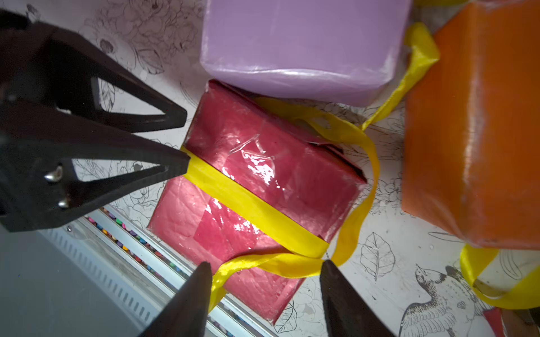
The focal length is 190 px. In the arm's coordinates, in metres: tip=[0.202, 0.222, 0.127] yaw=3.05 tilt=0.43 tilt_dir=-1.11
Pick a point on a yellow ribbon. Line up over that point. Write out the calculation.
Yellow ribbon: pixel (253, 213)
Going straight down, the gripper lands at: (281, 231)
Offset right in the image ≈ -0.021 m
Offset up in the image ≈ 0.012 m
Image right, in the arm's axes = (cos(yaw), sin(yaw)) = (cos(3.05), sin(3.05)) = (-0.996, 0.091)
Image up, in the arm's axes = (-sin(yaw), cos(yaw)) = (-0.091, -0.996)
Move = offset right * image right + offset up * image up = -0.021 * (-0.996, 0.091) + 0.012 * (-0.091, -0.996) = (0.020, -0.014) m
Target = tip + move = (0.202, 0.222) + (0.020, -0.014) = (0.222, 0.208) m
Length of the move = sqrt(0.020^2 + (-0.014)^2) = 0.024 m
Lined up to begin with (within 0.02 m)? 0.024 >= 0.02, so no
